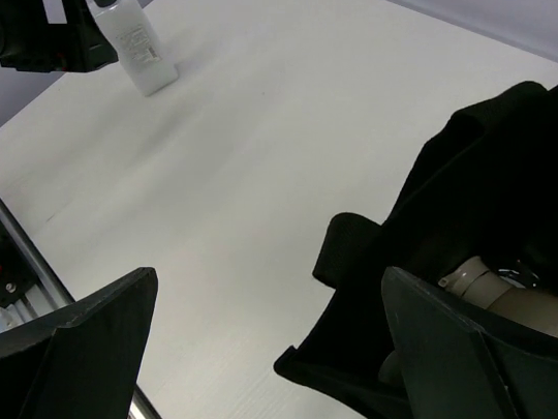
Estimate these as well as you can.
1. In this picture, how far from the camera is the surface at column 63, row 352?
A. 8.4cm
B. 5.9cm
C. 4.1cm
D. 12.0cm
A
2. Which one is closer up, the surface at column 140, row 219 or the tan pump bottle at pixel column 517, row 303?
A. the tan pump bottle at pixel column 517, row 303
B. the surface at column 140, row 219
A
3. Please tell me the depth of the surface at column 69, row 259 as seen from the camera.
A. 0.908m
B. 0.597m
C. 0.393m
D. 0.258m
B
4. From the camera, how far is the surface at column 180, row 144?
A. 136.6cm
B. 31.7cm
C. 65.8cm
C
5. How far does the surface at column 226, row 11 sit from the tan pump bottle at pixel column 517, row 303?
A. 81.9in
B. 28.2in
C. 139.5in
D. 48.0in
B
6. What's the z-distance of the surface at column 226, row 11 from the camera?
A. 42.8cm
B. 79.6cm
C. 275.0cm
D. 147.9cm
B
